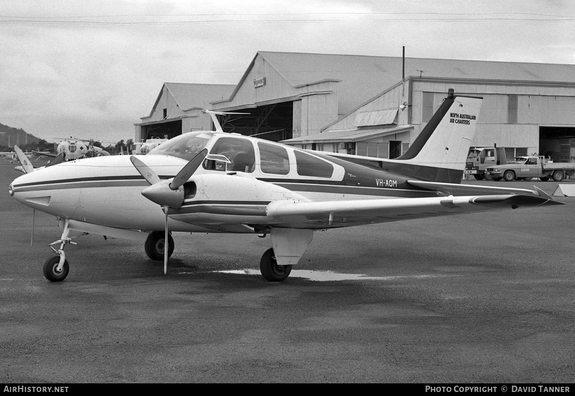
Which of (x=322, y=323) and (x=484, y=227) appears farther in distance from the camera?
(x=484, y=227)

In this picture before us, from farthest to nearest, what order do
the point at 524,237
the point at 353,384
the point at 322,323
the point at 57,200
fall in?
the point at 524,237 → the point at 57,200 → the point at 322,323 → the point at 353,384

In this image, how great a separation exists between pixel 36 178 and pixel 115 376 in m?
4.95

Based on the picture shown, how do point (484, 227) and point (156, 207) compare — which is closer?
point (156, 207)

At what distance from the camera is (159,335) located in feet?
20.4

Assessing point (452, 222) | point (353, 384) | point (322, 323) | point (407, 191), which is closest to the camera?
point (353, 384)

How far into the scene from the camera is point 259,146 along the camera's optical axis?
385 inches

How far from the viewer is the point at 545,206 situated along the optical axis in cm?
652

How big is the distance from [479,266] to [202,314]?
569 cm

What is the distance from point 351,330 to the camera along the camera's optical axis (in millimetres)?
6547

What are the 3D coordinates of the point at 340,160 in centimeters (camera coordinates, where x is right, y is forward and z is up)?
(95, 1088, 67)

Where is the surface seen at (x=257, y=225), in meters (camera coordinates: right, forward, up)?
(-0.44, 9.01, -0.40)

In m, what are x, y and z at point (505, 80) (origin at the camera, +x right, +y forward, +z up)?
(15.68, 43.47, 8.49)

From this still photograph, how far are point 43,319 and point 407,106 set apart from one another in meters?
37.4

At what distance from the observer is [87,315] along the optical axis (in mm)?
6965

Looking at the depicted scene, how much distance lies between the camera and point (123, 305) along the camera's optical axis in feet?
24.6

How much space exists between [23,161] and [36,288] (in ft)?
11.1

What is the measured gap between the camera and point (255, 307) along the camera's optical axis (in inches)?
298

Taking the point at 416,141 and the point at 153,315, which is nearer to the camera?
the point at 153,315

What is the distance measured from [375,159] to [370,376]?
7.40 metres

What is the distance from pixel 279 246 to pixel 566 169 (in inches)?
1428

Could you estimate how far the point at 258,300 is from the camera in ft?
26.0

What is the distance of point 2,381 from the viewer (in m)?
4.76
